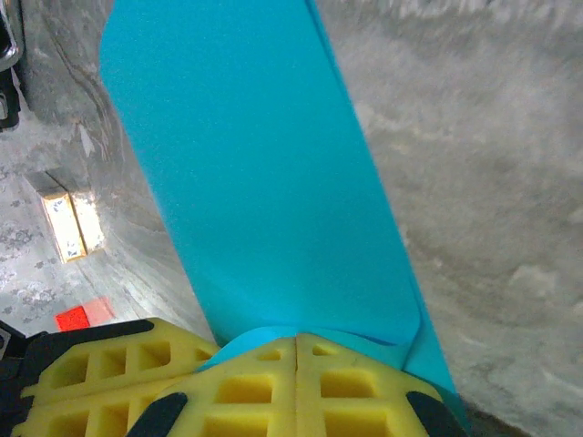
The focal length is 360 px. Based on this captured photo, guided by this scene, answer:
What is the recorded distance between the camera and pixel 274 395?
0.208 feet

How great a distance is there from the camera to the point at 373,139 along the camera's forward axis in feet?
0.198

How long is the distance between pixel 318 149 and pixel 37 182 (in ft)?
1.047

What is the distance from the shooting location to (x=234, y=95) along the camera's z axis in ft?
0.277

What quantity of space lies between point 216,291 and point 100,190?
12.2 centimetres

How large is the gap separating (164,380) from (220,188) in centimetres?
6.2

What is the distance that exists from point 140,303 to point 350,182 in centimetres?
19.0

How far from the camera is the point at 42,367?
11.1cm

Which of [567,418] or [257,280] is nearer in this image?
[567,418]

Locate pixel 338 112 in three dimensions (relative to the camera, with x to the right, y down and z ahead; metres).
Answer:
(0.008, -0.019, 0.064)

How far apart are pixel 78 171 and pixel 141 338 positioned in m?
0.158

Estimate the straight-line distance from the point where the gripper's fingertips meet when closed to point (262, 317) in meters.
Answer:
0.019

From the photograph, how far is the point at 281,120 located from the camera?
0.075 m

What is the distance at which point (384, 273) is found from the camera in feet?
0.220

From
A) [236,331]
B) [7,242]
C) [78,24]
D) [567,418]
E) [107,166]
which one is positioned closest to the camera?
[567,418]

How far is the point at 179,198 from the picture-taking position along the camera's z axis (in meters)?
0.125

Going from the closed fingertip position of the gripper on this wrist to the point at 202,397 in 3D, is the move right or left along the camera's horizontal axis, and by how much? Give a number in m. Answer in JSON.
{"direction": "left", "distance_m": 0.017}

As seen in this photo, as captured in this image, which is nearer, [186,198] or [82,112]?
[186,198]

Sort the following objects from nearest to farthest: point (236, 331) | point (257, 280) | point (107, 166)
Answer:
point (257, 280), point (236, 331), point (107, 166)

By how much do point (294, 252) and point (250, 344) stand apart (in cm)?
4.0

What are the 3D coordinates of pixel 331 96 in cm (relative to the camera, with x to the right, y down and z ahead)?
(0.7, -2.2, 6.4)

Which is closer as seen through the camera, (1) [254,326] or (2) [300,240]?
(2) [300,240]

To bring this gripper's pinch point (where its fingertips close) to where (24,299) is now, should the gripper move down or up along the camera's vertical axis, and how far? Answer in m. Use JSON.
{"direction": "down", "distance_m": 0.106}

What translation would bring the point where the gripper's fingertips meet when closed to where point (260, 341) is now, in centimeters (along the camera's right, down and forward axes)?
(-1.1, 0.2, 1.3)

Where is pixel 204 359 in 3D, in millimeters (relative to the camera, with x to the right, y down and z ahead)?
(-30, 47, 120)

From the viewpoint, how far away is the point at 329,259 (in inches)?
3.04

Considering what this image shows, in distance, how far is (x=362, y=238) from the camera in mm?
69
